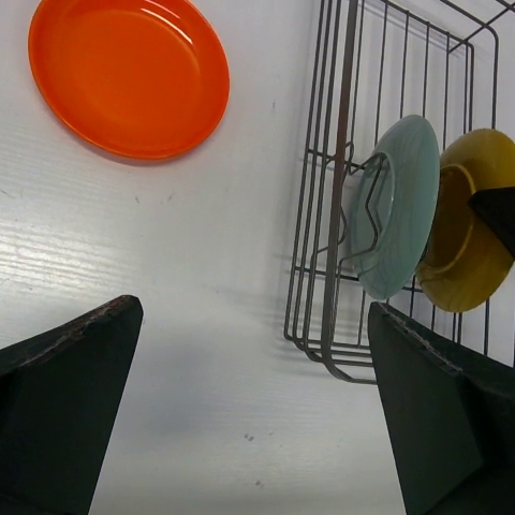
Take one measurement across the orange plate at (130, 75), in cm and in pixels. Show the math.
Actual span ≈ 14.7 cm
Edges: (34, 79), (229, 79)
Apparent span = 229 − 34 = 195 px
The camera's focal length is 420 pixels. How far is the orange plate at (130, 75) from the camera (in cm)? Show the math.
Depth = focal length × actual span / apparent span = 420 × 14.7 / 195 = 31.7 cm
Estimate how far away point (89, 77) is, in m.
0.319
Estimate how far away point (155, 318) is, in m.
0.331
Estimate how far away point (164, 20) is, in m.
0.347
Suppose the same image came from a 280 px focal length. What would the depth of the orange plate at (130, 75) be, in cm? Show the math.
Depth = focal length × actual span / apparent span = 280 × 14.7 / 195 = 21.1 cm
